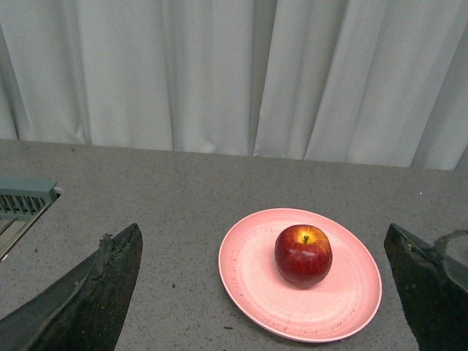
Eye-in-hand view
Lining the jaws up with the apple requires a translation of 78 millimetres to the right and 199 millimetres down.
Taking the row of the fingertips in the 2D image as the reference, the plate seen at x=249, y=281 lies below it.
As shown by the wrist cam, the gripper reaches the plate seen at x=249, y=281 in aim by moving down.
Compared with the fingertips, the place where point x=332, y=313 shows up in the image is lower.
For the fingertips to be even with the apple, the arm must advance 191 millimetres.
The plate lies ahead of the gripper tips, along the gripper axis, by 201 millimetres.
